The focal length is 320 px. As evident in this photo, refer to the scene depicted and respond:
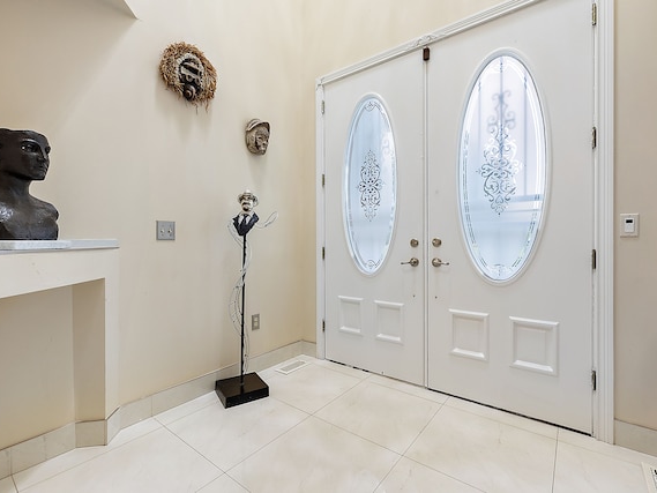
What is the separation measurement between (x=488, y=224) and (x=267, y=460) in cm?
179

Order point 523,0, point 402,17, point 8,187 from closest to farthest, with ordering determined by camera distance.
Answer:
1. point 8,187
2. point 523,0
3. point 402,17

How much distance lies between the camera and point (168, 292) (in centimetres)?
203

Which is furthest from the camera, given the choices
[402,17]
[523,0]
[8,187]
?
[402,17]

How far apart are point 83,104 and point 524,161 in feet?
7.95

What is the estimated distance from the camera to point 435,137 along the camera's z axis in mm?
2189

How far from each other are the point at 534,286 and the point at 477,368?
63 cm

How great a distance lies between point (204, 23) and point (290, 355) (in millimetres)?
2582

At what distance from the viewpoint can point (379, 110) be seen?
2474 mm

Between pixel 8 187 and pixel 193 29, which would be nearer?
pixel 8 187

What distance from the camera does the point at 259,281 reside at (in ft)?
8.50

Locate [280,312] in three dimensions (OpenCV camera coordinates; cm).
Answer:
(-41, 56, 277)

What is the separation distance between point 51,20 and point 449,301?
2666 millimetres

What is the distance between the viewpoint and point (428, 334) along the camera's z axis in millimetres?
2250

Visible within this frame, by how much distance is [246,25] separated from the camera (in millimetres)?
2452

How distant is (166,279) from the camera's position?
6.63ft

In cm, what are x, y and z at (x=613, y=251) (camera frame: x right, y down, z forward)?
(146, 2, 163)

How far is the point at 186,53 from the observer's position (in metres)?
2.02

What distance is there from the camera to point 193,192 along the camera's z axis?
7.04 feet

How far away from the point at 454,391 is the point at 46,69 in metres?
2.90

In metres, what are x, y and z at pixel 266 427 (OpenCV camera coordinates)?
(-0.35, 1.01, 1.82)

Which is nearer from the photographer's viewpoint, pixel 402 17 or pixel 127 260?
pixel 127 260

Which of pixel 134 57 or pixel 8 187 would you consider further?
pixel 134 57
